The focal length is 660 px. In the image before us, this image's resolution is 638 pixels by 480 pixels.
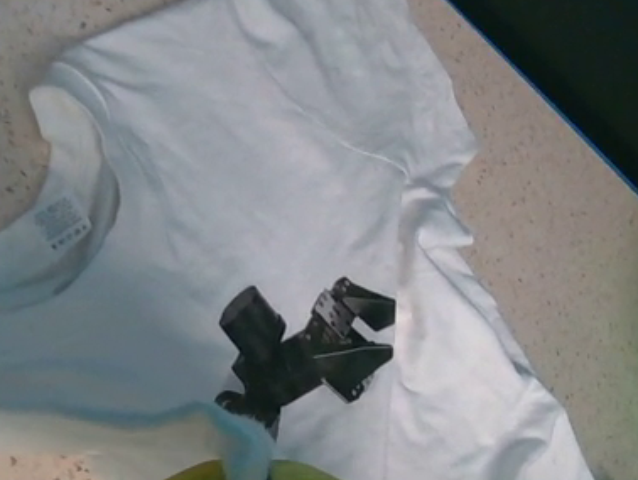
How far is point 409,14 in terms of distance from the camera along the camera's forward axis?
54.3cm

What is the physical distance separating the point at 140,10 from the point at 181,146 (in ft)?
0.286

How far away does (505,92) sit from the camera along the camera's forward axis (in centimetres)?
60.4

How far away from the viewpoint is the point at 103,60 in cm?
37.2

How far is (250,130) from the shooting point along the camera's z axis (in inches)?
16.77

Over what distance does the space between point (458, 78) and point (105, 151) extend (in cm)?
32.4

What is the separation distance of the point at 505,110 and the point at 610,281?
0.190m

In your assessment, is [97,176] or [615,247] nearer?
[97,176]

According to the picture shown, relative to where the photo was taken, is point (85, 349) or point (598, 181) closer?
point (85, 349)

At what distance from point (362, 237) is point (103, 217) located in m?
0.184

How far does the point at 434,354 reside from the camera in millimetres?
480

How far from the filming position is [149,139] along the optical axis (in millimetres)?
381

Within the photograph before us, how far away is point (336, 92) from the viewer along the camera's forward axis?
1.570 feet

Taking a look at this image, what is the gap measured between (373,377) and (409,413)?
4.5cm

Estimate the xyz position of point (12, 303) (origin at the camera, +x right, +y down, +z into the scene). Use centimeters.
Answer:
(-15.4, 3.2, 31.4)

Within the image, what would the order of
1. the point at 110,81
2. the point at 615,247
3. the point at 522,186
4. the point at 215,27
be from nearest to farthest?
the point at 110,81 → the point at 215,27 → the point at 522,186 → the point at 615,247

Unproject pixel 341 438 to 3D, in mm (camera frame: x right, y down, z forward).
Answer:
(14, 125, 416)

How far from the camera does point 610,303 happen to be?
0.632 m

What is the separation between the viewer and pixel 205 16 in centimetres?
42.1

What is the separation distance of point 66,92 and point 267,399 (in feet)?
0.694

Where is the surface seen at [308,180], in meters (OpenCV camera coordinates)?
(-0.008, -0.040, 0.445)

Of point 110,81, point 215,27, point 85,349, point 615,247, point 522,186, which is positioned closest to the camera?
point 85,349
